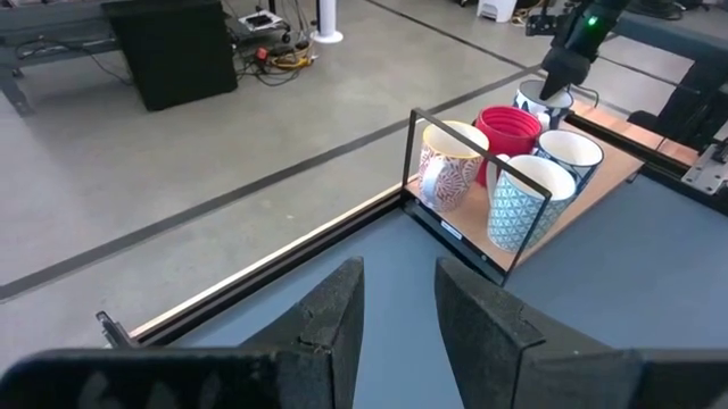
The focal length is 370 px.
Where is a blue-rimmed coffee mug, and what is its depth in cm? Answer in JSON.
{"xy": [564, 147], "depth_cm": 48.4}
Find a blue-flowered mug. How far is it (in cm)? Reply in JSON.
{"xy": [554, 107], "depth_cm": 54.0}
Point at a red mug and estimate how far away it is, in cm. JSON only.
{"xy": [498, 117], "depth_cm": 54.7}
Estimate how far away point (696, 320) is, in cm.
47.9
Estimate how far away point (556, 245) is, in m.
0.559
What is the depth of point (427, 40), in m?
3.579
